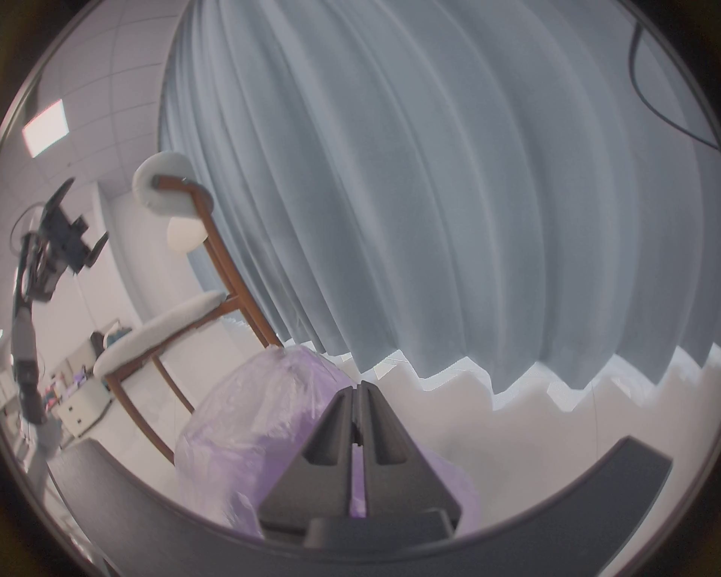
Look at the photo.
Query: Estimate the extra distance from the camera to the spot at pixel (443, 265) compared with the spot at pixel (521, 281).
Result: ~14.1 cm
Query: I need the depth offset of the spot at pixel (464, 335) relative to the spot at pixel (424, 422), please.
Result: ~6.5 cm
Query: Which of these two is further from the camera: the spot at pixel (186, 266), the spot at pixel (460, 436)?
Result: The spot at pixel (186, 266)
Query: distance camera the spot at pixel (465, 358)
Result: ~46.7 cm
